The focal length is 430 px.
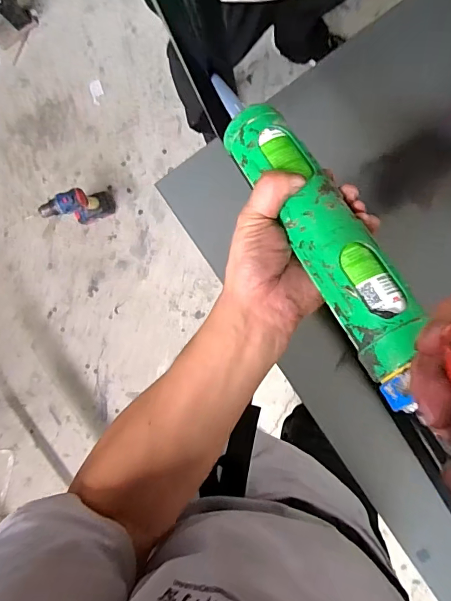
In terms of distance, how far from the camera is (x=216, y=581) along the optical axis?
259mm

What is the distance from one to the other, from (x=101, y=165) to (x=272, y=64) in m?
0.632

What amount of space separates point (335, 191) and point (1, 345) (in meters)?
1.555

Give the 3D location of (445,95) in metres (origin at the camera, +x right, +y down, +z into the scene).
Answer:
(0.299, -0.278, 0.580)

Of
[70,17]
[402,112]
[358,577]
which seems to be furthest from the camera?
[70,17]

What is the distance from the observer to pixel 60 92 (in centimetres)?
141.3

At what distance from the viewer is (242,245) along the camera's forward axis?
319mm

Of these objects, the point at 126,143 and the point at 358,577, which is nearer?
the point at 358,577

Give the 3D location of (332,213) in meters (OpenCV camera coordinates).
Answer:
(0.078, -0.063, 0.308)

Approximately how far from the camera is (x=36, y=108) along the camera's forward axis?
1427 mm

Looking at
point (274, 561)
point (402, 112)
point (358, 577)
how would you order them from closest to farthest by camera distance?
point (274, 561)
point (358, 577)
point (402, 112)

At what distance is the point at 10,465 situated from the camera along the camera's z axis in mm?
1640

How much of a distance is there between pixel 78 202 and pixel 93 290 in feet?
1.148

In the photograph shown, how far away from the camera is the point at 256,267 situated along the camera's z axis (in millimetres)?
314

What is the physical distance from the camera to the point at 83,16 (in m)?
1.340

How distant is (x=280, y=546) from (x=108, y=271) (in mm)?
1256

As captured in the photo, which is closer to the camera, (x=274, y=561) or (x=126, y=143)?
(x=274, y=561)

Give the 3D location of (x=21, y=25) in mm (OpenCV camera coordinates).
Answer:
(-634, -857, 1328)

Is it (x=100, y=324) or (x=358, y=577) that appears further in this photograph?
(x=100, y=324)

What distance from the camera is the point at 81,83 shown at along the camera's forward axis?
1.402 m

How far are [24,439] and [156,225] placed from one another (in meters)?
0.962

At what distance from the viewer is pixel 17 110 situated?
143.7 cm

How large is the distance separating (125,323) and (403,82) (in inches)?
45.37
